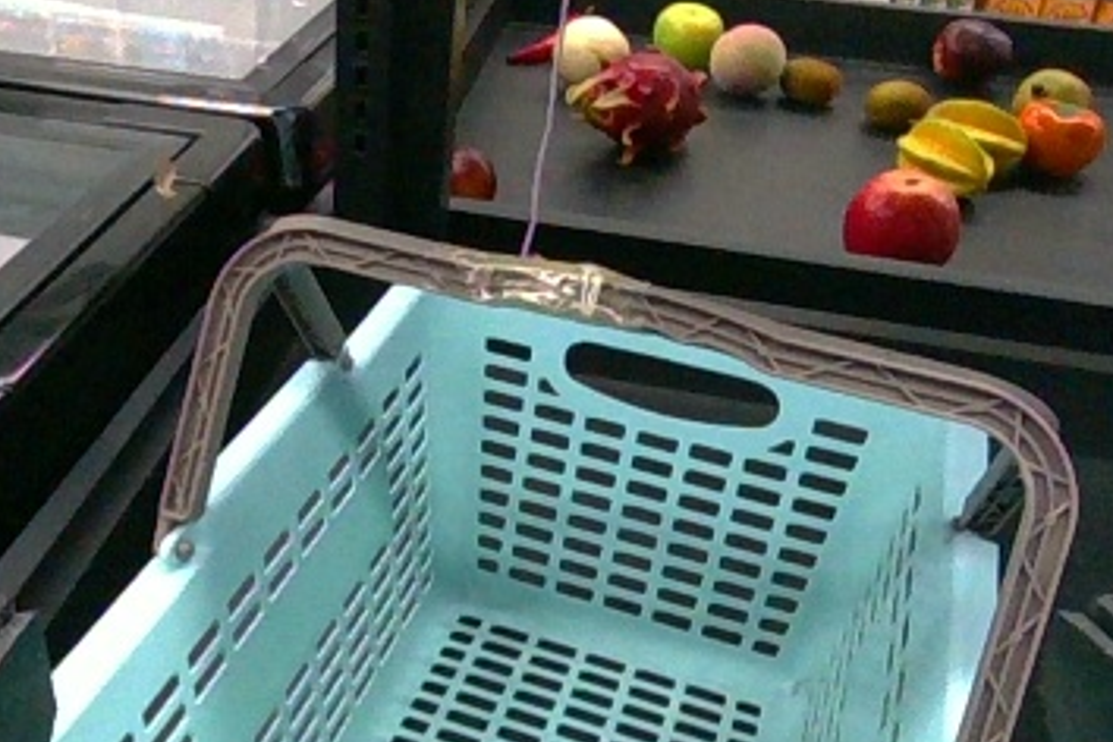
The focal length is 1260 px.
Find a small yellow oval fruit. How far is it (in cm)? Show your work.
Position in the image: (932, 146)
Opposite edges: (905, 133), (990, 175)
Apparent size = √((990 − 905)² + (175 − 133)²) = 95 px
Physical size ≈ 9.3 cm
Distance = focal length × physical size ÷ apparent size = 1260 × 9.3 ÷ 95 = 123.3 cm
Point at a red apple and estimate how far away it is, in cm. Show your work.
Position in the image: (903, 215)
Opposite edges: (848, 207), (960, 222)
Apparent size = √((960 − 848)² + (222 − 207)²) = 113 px
Physical size ≈ 9.3 cm
Distance = focal length × physical size ÷ apparent size = 1260 × 9.3 ÷ 113 = 103.7 cm
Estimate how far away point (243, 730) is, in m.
0.520
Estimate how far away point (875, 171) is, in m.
1.292
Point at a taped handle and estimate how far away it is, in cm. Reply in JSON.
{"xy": [589, 293], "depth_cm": 39.0}
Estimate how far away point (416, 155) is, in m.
0.933
